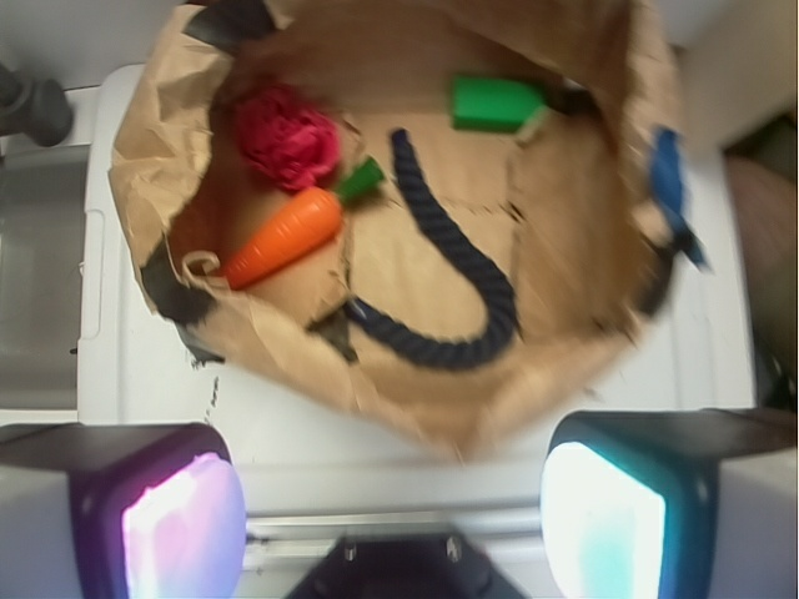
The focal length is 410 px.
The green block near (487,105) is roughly 3 cm across.
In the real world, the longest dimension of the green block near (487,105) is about 6 cm.
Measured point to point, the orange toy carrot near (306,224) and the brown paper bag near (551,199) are 16 cm apart.
